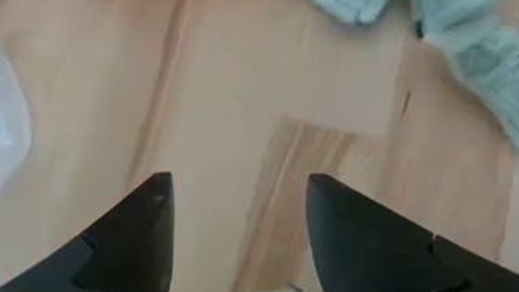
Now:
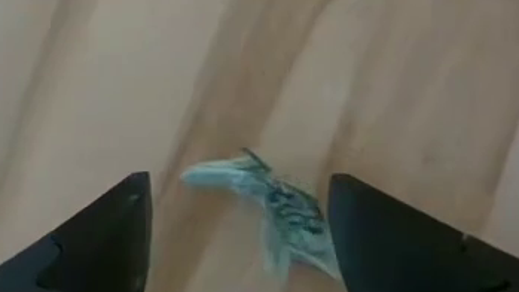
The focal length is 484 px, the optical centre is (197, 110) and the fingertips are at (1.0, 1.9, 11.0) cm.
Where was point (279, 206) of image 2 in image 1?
out of view
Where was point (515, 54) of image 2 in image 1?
[490, 193]
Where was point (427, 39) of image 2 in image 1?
[421, 184]
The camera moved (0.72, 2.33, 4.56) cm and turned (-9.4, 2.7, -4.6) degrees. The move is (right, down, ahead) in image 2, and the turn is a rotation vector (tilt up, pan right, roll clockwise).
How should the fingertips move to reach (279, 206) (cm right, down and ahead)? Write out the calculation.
Match in image 1: out of view, so can't triangulate
Depth ~ 13.3 cm
Right of the camera = (x - centre x) * depth / focal length = (279 - 197) * 13.3 / 484 = 2.3 cm
Down from the camera = (y - centre y) * depth / focal length = (206 - 110) * 13.3 / 484 = 2.6 cm
Offset = (right, down, depth) - fingertips = (2.3, 2.6, 13.3) - (1.0, 1.9, 11.0) = (1.3, 0.7, 2.3) cm
Between the fingers? no
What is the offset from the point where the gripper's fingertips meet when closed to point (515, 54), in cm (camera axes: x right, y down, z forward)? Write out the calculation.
Match in image 1: (490, 193)
Lens distortion: small
Corrected for the turn = (490, 193) rotated by (9.4, -2.7, 4.6) degrees = (451, 133)
Shift in y = 133 - 54 = 79 px
Pixels from centre = 133 - 110 = 23 px
Depth = (focal length * move down - pixels from centre * move ahead) / shift = (484 * 2.33 - 23 * 4.56) / 79 = (1127.72 - 104.88) / 79 = 1022.84 / 79 = 12.9 cm
Right of the camera = (x - centre x) * depth / focal length = (515 - 197) * 12.9 / 484 = 8.5 cm
Down from the camera = (y - centre y) * depth / focal length = (54 - 110) * 12.9 / 484 = -1.5 cm
Offset = (right, down, depth) - fingertips = (8.5, -1.5, 12.9) - (1.0, 1.9, 11.0) = (7.5, -3.4, 1.9) cm
Between the fingers? no
